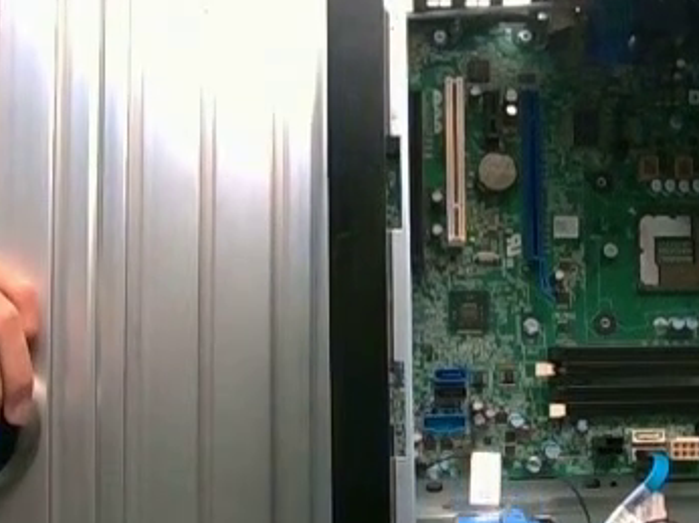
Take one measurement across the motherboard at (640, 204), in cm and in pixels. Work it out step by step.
True span ≈ 21.4 cm
Edge pixels: (640, 61), (640, 465)
Span in the image = 465 - 61 = 404 px
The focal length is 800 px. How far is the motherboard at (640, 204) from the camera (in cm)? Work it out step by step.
Depth = focal length × true span / span in the image = 800 × 21.4 / 404 = 42.4 cm
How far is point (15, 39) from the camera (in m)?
0.43
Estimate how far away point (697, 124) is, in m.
0.42
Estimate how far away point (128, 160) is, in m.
0.43
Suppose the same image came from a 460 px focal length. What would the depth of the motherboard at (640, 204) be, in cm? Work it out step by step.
Depth = focal length × true span / span in the image = 460 × 21.4 / 404 = 24.4 cm
